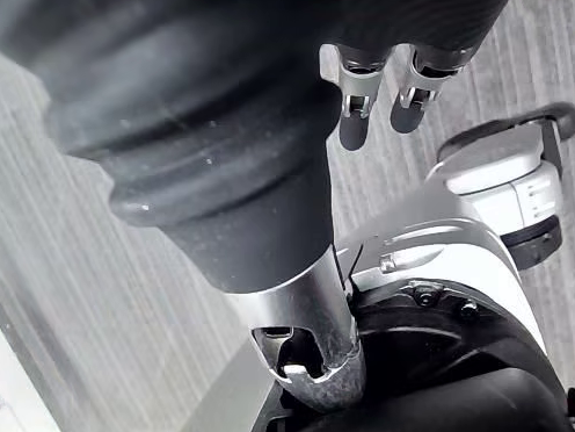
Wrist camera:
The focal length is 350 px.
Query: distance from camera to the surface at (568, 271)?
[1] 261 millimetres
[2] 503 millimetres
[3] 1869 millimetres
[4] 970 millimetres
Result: [2] 503 millimetres
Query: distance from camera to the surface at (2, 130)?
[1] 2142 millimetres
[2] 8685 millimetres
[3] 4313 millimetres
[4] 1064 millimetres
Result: [4] 1064 millimetres
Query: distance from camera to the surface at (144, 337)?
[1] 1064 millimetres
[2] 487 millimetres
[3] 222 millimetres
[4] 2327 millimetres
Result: [1] 1064 millimetres
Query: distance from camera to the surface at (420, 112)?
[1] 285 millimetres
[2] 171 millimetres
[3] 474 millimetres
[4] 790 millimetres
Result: [2] 171 millimetres
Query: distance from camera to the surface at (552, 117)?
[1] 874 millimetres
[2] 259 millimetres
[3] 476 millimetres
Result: [3] 476 millimetres
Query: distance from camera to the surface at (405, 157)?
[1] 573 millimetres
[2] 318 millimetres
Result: [1] 573 millimetres
